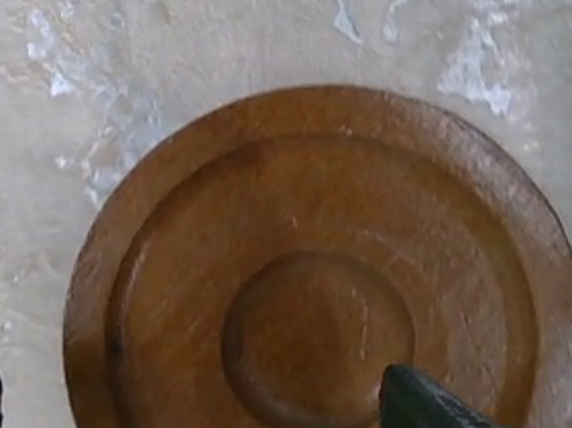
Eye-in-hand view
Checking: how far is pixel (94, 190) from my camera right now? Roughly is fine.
17 centimeters

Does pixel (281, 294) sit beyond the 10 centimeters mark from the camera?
yep

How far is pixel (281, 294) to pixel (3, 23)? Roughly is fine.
9 centimeters

